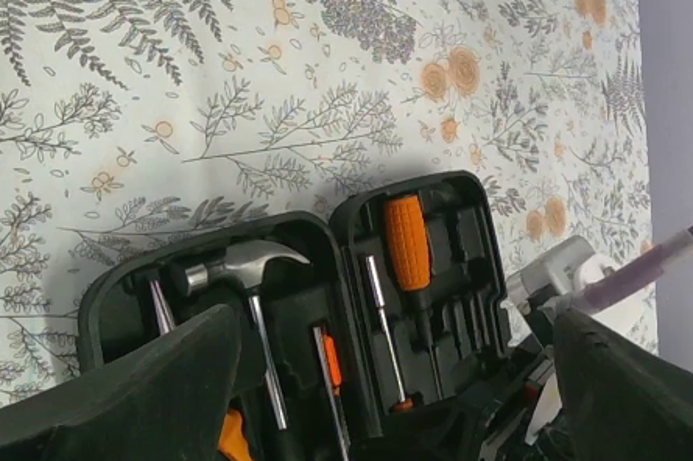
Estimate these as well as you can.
Q: Where's the hammer at column 243, row 262 relative to the claw, left or right?
A: The hammer at column 243, row 262? left.
Q: Which sits nearest the claw tips: the orange handle at column 402, row 212 or the black case at column 327, row 290?
A: The black case is nearer.
Q: How much more must the gripper move forward for its fingers to be level with the hammer at column 243, row 262?
A: 11.0 cm from the fingertips.
